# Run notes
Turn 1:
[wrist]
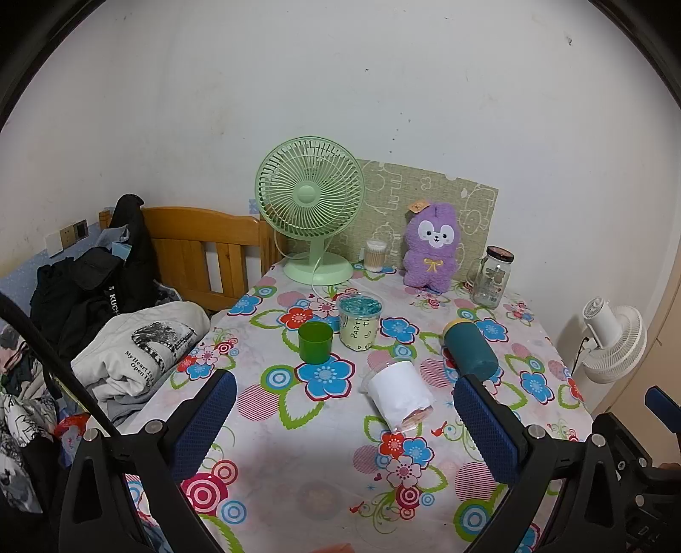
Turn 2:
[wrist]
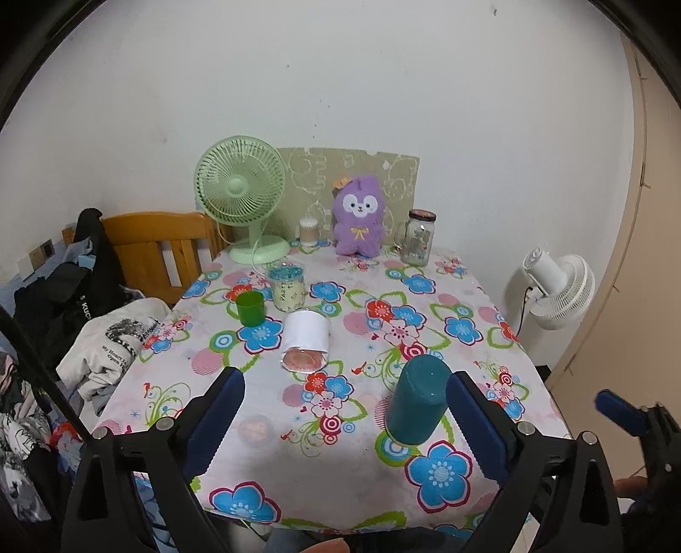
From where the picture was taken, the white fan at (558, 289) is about 25.1 inches away.
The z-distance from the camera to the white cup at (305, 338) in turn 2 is 13.5 inches.
